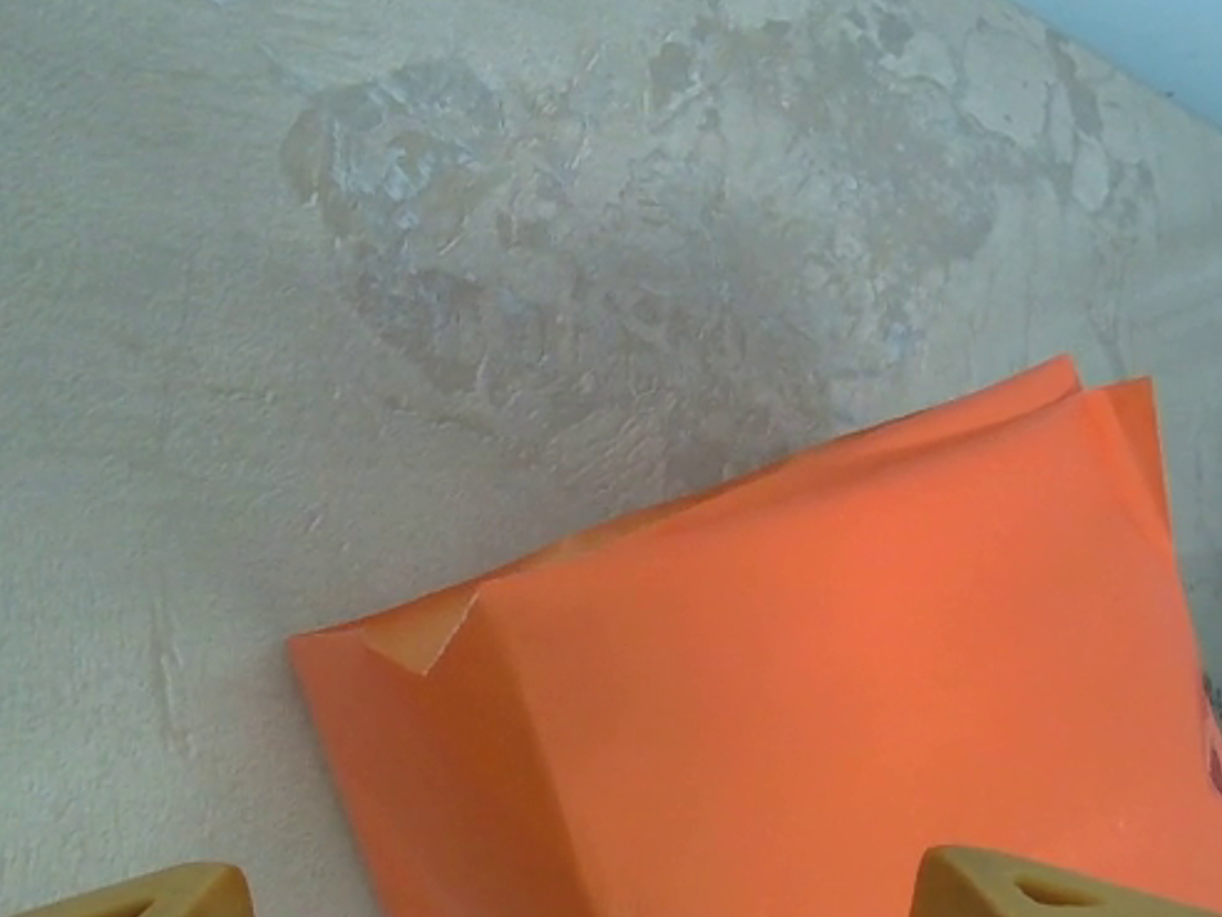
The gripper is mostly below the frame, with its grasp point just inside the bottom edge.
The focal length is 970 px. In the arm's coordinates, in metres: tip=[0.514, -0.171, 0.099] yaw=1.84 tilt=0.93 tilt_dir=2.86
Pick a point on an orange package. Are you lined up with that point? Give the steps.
Orange package: at (651, 766)
Spot straight below the gripper: (293, 872)
Offset right in the image ≈ 0.017 m
Offset up in the image ≈ 0.014 m
Image right, in the arm's axes = (cos(yaw), sin(yaw)) = (cos(1.84), sin(1.84)) = (-0.266, 0.964)
Image up, in the arm's axes = (-sin(yaw), cos(yaw)) = (-0.964, -0.266)
Move = offset right × image right + offset up × image up = 0.017 × (-0.266, 0.964) + 0.014 × (-0.964, -0.266) = (-0.018, 0.013) m
New position = tip + move = (0.514, -0.171) + (-0.018, 0.013) = (0.496, -0.158) m
Length of the move = √((-0.018)² + 0.013²) = 0.022 m
Lined up (within 0.02 m)? 0.022 ≥ 0.02, so no
